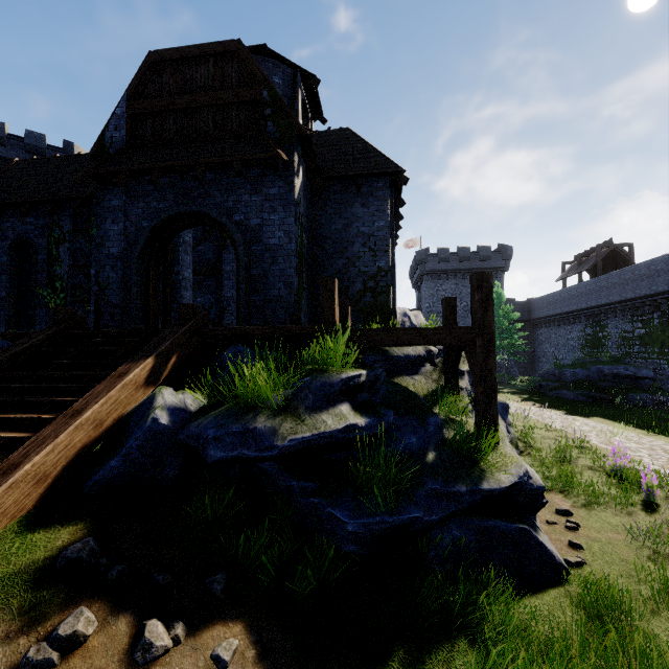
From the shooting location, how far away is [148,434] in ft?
14.1

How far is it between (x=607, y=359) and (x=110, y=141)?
1223 inches

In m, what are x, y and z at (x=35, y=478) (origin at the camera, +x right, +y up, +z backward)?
(-3.34, -1.60, -3.73)

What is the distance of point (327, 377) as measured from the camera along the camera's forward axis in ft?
16.7

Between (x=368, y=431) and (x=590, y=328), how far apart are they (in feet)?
120

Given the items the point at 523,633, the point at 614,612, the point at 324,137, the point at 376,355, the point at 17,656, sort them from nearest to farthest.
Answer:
the point at 17,656
the point at 523,633
the point at 614,612
the point at 376,355
the point at 324,137

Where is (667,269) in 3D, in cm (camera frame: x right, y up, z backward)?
(2281, 448, -2292)

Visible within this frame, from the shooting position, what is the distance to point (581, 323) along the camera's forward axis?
1319 inches

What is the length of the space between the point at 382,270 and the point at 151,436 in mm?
9696

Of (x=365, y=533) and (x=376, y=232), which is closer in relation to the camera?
(x=365, y=533)

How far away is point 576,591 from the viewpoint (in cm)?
489

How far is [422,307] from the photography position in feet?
149

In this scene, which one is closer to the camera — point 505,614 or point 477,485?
point 505,614

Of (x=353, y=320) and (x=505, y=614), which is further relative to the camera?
(x=353, y=320)

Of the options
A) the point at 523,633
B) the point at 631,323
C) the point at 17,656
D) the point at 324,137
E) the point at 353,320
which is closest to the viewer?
the point at 17,656

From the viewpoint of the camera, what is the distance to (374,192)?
12461mm

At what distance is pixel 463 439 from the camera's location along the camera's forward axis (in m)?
5.54

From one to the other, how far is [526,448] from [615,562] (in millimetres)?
6537

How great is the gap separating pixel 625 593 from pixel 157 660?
612 centimetres

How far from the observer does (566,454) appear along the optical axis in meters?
10.3

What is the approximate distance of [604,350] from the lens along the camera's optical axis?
3019 cm

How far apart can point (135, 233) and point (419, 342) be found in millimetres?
9294

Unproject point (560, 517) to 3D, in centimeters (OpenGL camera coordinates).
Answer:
(474, -384, -700)
